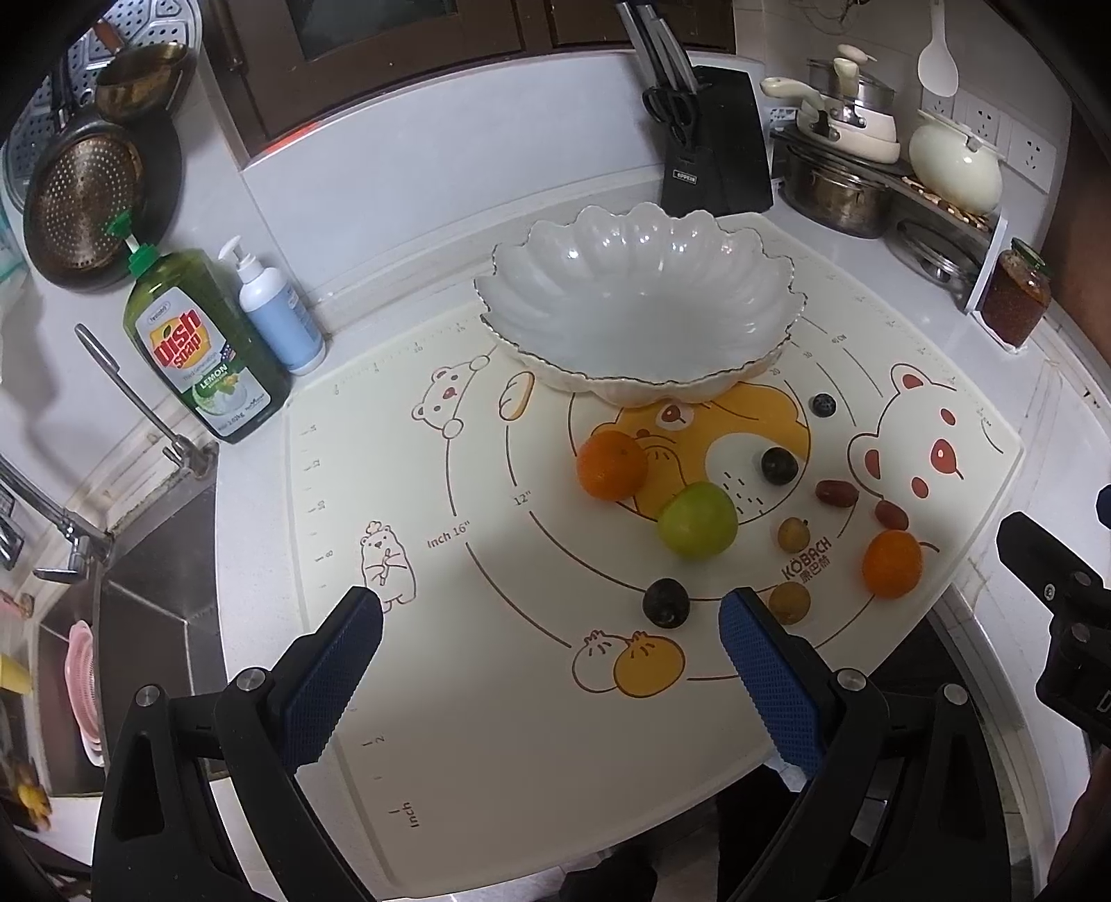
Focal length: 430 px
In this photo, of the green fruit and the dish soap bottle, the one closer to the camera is the green fruit.
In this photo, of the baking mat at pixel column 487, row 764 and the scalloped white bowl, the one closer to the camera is the baking mat.
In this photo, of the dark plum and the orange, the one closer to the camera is the dark plum.
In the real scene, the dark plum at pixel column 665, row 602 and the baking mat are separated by 14.4 centimetres, point to point.
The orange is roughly 4.6 centimetres across.
